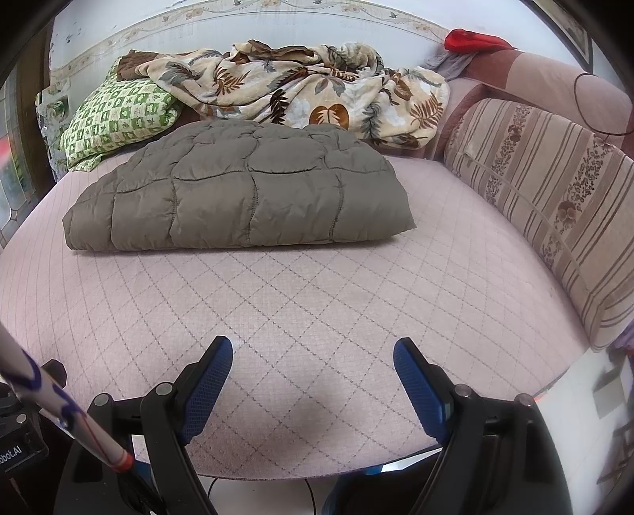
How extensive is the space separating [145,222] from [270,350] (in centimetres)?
21.3

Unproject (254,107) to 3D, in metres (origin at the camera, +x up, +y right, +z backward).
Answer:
(0.452, -0.163, -0.538)

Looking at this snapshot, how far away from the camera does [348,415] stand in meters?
0.182

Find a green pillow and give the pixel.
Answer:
[118, 118]

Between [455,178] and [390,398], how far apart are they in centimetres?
67.9

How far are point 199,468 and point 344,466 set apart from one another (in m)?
0.121

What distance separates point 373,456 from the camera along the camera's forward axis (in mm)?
161

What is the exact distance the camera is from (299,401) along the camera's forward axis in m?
0.186

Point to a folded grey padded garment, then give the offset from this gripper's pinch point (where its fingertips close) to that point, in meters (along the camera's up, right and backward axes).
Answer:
[245,197], offset (0.122, -0.078, -0.128)

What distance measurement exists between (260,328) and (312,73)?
28.39 inches

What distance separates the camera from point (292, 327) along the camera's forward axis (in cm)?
23.5

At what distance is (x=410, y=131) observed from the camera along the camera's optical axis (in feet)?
1.928

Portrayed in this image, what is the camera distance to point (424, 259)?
324mm

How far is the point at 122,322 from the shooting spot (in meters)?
0.206

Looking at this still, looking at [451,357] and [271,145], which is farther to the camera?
[271,145]

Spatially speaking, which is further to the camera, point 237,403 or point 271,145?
point 271,145

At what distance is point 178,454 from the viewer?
4.4 centimetres

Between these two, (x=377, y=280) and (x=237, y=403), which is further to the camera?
(x=377, y=280)

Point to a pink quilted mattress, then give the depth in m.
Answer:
[317, 317], 0.246 m

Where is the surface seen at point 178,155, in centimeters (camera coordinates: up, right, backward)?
(16.5, -18.9, -27.2)
